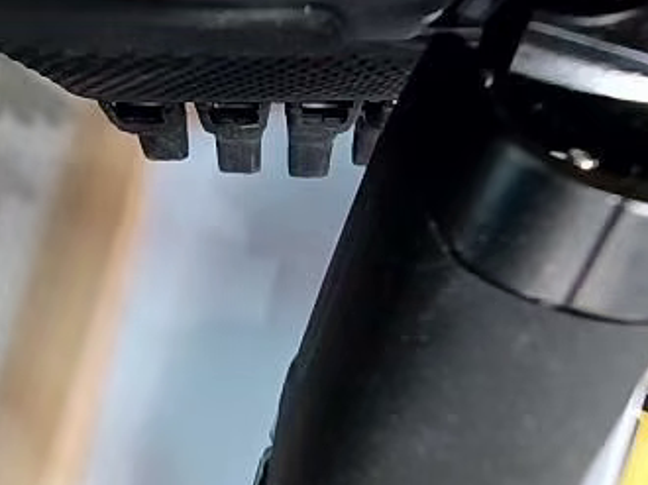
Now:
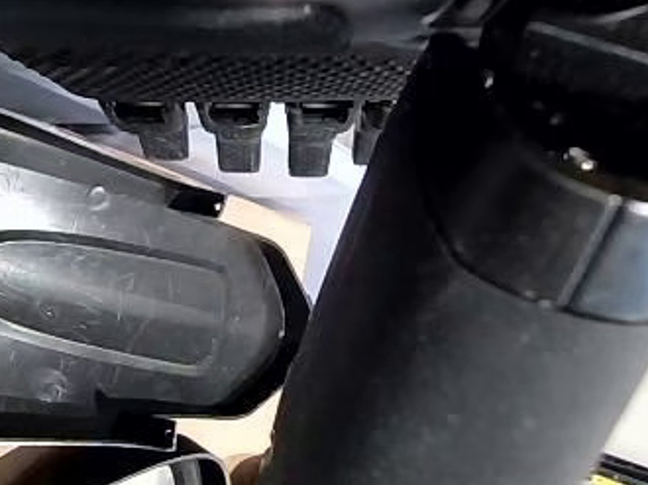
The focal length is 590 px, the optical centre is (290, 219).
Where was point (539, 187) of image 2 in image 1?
on the gripper
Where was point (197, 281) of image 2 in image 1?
hidden
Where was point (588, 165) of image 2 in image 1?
on the gripper
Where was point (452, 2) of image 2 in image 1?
on the gripper
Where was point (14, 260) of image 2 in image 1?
hidden
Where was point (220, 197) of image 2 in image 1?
hidden
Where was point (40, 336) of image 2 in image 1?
hidden
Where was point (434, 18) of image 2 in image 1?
on the gripper
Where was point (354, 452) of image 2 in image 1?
on the gripper
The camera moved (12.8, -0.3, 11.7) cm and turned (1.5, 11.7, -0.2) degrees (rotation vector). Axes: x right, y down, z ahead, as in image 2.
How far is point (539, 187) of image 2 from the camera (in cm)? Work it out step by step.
Same point in image 1: it moves with the camera, so can't triangulate
Depth ≈ 5.3 cm
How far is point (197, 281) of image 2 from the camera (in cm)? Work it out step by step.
Same point in image 1: hidden, so can't triangulate
Depth ≈ 36.3 cm
